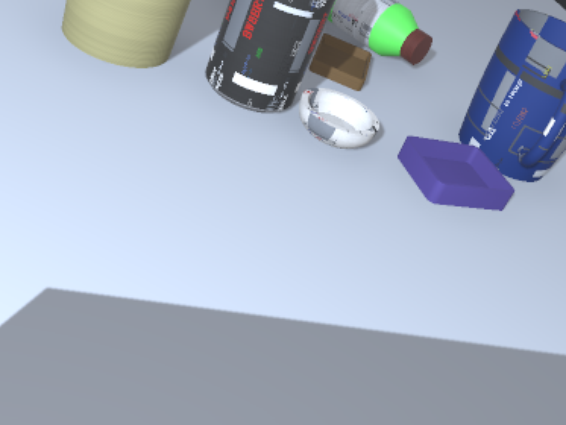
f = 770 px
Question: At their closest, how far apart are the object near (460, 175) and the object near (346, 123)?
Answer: 2 cm

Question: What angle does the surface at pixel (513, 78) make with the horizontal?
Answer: 88 degrees

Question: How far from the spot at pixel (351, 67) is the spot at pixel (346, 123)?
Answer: 11 cm

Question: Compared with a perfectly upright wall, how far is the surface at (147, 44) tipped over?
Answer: 3 degrees

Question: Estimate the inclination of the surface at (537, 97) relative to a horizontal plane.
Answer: 88 degrees

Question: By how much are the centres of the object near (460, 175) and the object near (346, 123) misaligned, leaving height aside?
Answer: 9 cm

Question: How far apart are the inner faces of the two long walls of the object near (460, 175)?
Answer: 5 cm

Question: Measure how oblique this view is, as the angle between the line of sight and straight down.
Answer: 57 degrees

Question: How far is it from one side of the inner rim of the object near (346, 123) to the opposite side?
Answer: 5 cm

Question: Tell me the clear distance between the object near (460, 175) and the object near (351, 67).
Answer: 9 cm

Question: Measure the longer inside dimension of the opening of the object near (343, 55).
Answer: 6 cm

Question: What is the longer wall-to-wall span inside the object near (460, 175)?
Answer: 6 cm

